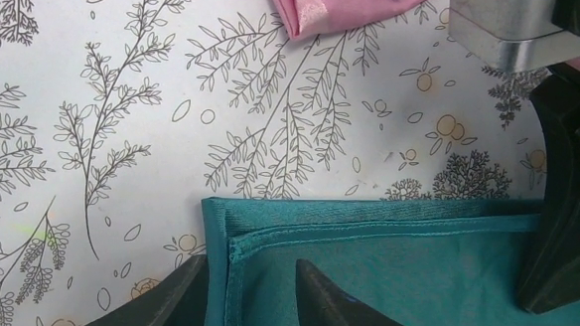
What is the depth gap between the gripper fingertips and the cloth @ column 314, row 6, along the approach direction only? No need to be exact. Write numbers in words. eight centimetres
Would the gripper have to move left or right to meet the cloth @ column 314, row 6? right
